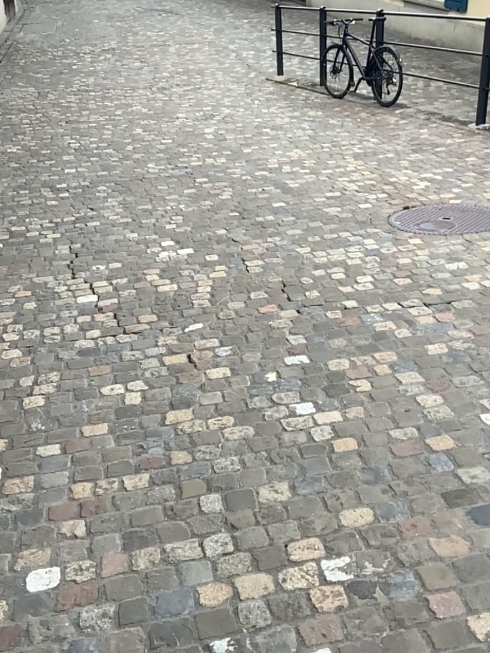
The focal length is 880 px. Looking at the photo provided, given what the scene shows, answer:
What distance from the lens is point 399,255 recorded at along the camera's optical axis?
475 centimetres

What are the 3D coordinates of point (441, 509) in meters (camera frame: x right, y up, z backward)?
(0.57, -0.53, -2.56)

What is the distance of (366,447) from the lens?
294 cm

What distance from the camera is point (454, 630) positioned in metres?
2.10

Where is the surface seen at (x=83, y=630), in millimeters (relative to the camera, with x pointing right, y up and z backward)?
(-388, -732, -2221)

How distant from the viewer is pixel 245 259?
4.81 m

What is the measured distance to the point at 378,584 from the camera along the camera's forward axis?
2275 mm

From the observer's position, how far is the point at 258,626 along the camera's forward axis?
85.6 inches

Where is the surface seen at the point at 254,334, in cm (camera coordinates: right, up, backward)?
(4, -4, -391)

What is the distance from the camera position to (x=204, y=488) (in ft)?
9.15

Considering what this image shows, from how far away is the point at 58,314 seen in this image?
168 inches

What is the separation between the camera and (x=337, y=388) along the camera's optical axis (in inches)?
133
